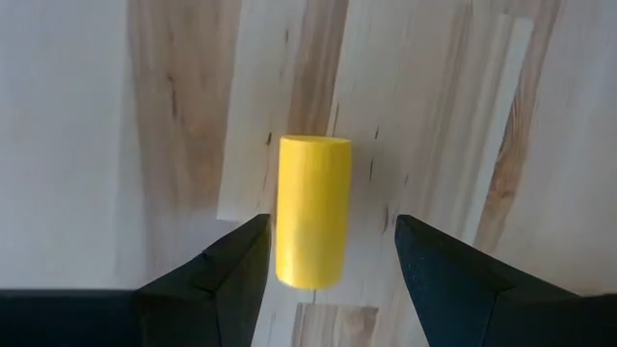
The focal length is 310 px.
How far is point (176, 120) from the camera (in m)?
0.135
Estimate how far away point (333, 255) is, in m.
0.129
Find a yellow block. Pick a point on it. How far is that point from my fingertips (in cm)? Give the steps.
Where the fingertips would meet: pixel (339, 231), depth ≈ 11.0 cm
Yellow block: pixel (312, 209), depth ≈ 12.2 cm
Forward = object depth − fingertip depth = 12.2 − 11.0 = 1.2 cm
Right of the fingertips ≈ -0.9 cm
Down from the fingertips ≈ -0.6 cm
Total distance = √(forward² + right² + down²) = √(1.2² + (-0.9)² + (-0.6)²) = 1.6 cm
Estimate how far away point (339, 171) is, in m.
0.122
